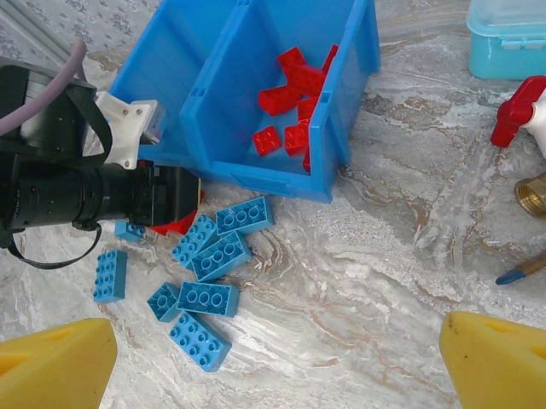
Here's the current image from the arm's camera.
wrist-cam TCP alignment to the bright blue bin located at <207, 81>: 72 mm to the left, then 40 mm up.
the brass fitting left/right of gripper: Right.
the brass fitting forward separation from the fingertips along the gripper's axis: 200 mm.
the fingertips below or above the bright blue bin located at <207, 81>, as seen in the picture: Below.
